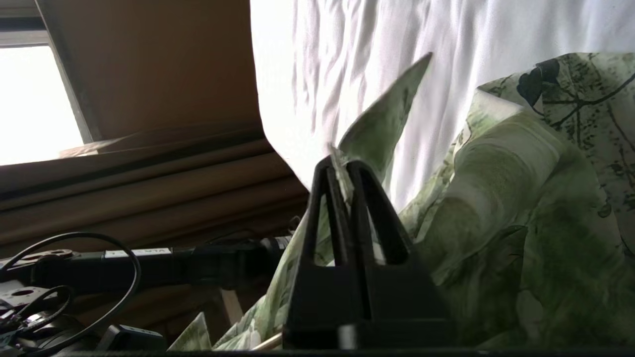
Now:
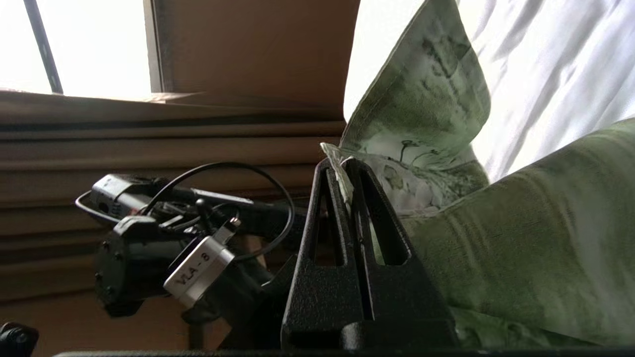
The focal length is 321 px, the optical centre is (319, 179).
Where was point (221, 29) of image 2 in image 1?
[138, 68]
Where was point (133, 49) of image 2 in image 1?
[50, 104]
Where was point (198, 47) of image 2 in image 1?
[117, 90]
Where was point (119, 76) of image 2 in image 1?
[42, 134]
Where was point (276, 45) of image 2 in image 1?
[200, 72]
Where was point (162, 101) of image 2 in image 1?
[93, 152]
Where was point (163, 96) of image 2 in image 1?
[93, 147]
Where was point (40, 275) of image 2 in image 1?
out of view
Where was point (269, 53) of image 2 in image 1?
[195, 82]
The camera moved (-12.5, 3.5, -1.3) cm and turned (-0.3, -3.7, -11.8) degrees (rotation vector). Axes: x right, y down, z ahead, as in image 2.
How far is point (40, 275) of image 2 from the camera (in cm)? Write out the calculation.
Same point in image 1: out of view, so can't triangulate
Estimated depth ≈ 143.3 cm
